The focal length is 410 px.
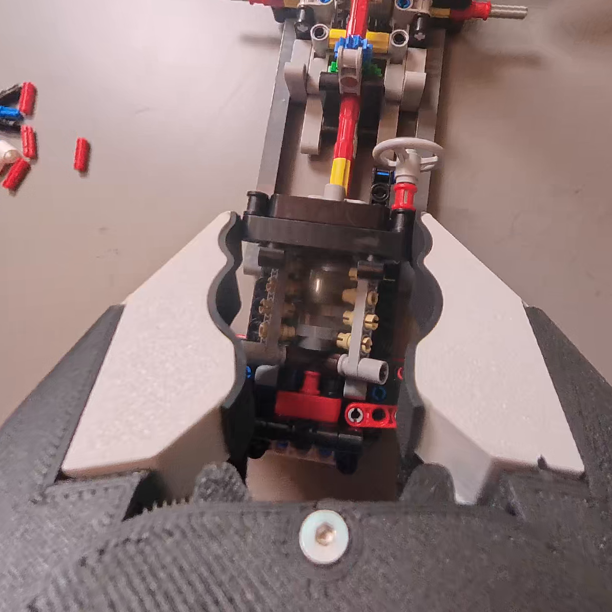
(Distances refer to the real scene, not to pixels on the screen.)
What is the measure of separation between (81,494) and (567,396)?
7.8 centimetres

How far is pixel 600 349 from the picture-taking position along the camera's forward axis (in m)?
0.16

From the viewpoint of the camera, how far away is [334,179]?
14.7 centimetres

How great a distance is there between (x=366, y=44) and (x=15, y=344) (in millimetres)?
195

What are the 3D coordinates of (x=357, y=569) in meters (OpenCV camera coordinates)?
(0.006, 0.030, 0.052)

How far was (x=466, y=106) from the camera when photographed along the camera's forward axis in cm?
17.3

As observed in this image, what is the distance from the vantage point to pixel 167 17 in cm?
19.3

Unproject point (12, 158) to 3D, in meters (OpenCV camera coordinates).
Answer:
(-0.139, -0.072, 0.197)

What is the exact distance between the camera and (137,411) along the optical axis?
0.241 ft

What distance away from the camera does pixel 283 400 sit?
143mm

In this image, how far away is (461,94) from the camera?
0.17m

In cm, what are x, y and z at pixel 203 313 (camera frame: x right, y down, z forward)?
(-2.2, 0.1, 9.2)

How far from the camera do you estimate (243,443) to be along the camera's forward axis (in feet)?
0.27

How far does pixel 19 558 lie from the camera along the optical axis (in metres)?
0.06
